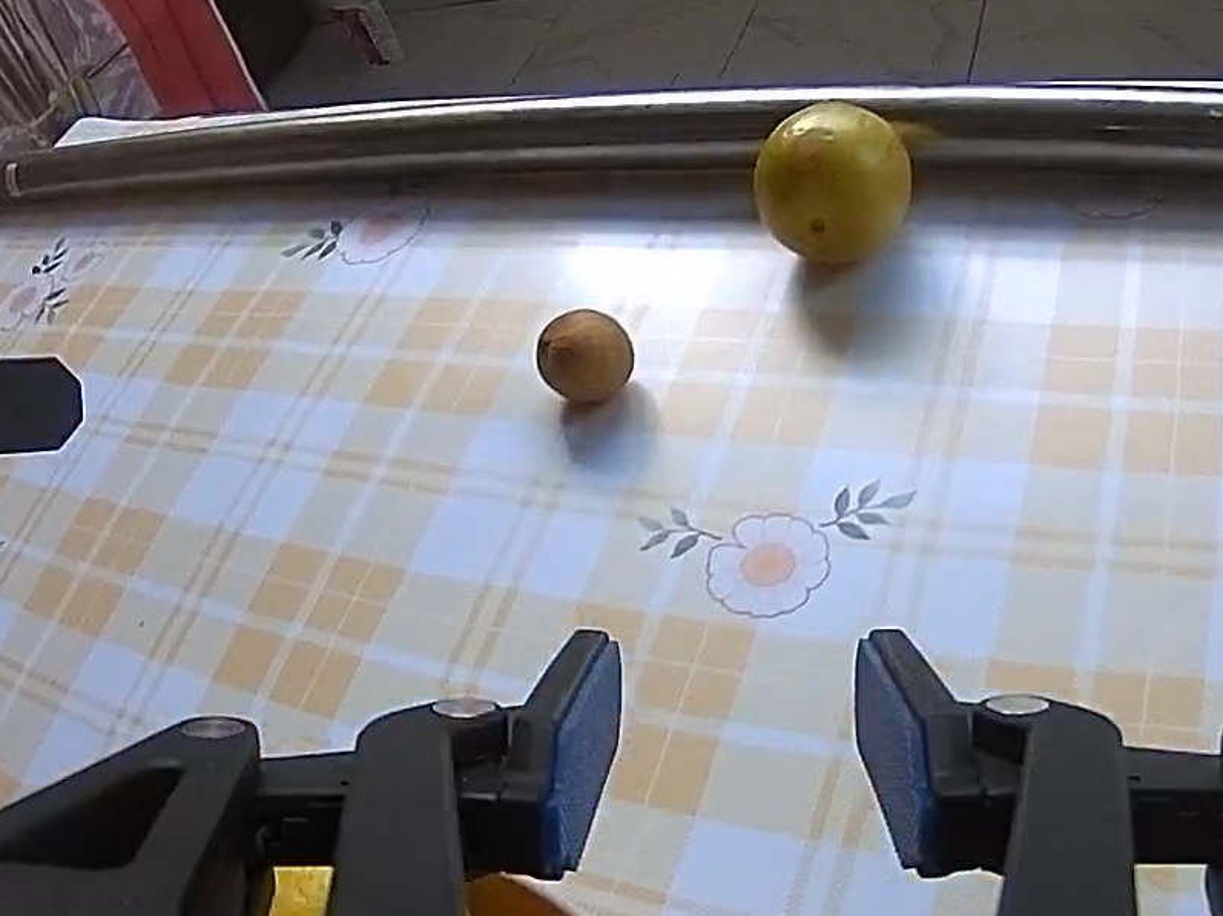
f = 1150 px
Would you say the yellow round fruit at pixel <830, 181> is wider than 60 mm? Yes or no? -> No
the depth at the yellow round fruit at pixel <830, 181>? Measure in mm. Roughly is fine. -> It's roughly 320 mm from the lens.
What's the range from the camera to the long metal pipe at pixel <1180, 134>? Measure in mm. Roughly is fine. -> About 320 mm from the camera.
